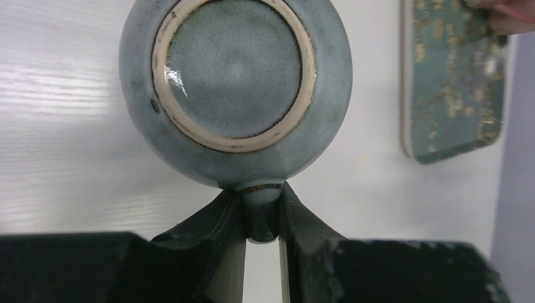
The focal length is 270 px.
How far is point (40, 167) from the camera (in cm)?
17.7
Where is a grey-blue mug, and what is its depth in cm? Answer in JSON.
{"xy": [236, 71], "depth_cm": 9.8}
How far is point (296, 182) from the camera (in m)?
0.289
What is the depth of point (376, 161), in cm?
35.6
